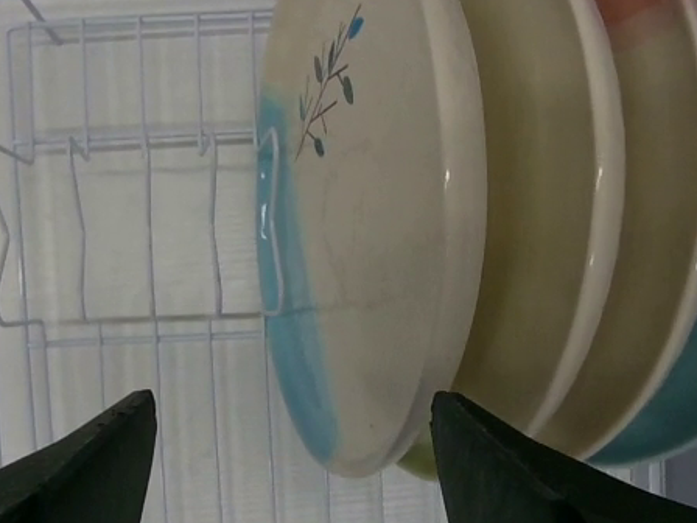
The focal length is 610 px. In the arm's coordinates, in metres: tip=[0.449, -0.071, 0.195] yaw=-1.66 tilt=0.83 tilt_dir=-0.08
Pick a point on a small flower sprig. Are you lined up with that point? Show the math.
Small flower sprig: pixel (313, 108)
Going straight down, the gripper lands at: (296, 361)
Gap right in the picture: about 0.008 m
Gap up in the picture: about 0.102 m
Picture right, in the arm's axes = (cos(yaw), sin(yaw)) = (cos(-1.66), sin(-1.66)) = (-0.089, -0.996)
Picture up, in the arm's axes = (-sin(yaw), cos(yaw)) = (0.996, -0.089)
Move = gap right * picture right + gap up * picture up = 0.008 * (-0.089, -0.996) + 0.102 * (0.996, -0.089) = (0.101, -0.017) m
New position = tip + move = (0.449, -0.071) + (0.101, -0.017) = (0.550, -0.088) m
Distance to move = sqrt(0.101^2 + (-0.017)^2) = 0.102 m
Lined up (within 0.02 m)? 0.102 >= 0.02, so no
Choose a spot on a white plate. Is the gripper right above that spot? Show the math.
White plate: pixel (372, 150)
Going straight down, the gripper lands at: (296, 361)
Gap right in the picture: about 0.026 m
Gap up in the picture: about 0.074 m
Picture right, in the arm's axes = (cos(yaw), sin(yaw)) = (cos(-1.66), sin(-1.66)) = (-0.089, -0.996)
Picture up, in the arm's axes = (-sin(yaw), cos(yaw)) = (0.996, -0.089)
Move = gap right * picture right + gap up * picture up = 0.026 * (-0.089, -0.996) + 0.074 * (0.996, -0.089) = (0.071, -0.032) m
New position = tip + move = (0.449, -0.071) + (0.071, -0.032) = (0.520, -0.103) m
Distance to move = sqrt(0.071^2 + (-0.032)^2) = 0.078 m
Lined up (within 0.02 m)? 0.078 >= 0.02, so no
